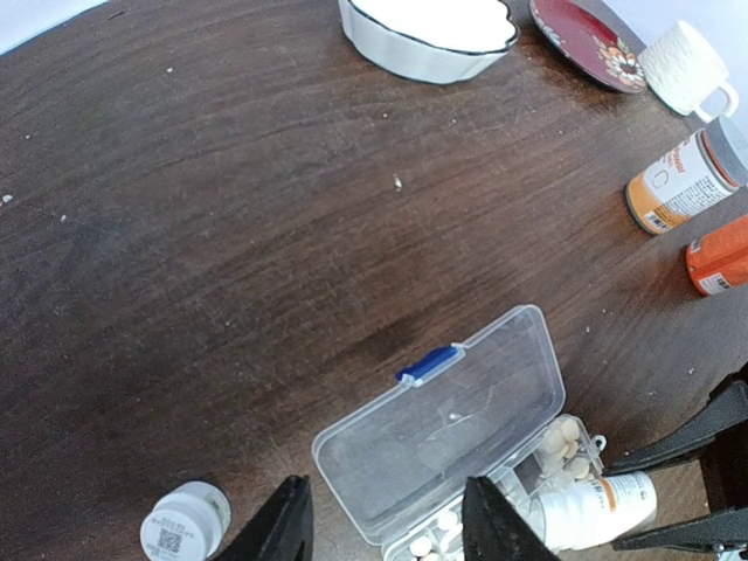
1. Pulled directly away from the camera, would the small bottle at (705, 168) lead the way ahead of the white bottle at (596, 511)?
Yes
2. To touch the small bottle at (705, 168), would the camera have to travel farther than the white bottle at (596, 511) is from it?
Yes
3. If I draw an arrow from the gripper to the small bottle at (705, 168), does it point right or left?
Right
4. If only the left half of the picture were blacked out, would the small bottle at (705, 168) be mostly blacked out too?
No
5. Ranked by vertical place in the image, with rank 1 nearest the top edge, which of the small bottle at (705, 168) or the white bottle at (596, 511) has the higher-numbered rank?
The white bottle
